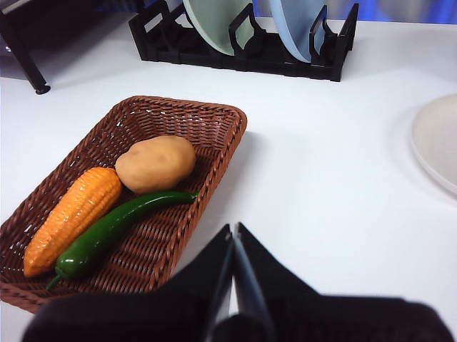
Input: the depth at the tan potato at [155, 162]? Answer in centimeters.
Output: The depth is 35.5 centimeters.
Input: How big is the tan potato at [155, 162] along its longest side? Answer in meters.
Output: 0.090 meters or so.
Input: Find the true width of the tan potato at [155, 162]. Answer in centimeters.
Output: Just about 6.1 centimeters.
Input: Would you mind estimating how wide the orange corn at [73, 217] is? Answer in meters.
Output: Looks like 0.039 meters.
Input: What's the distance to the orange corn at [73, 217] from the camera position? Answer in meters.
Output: That's 0.333 meters.
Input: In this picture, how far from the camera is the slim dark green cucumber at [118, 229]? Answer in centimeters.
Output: 33.7 centimeters.
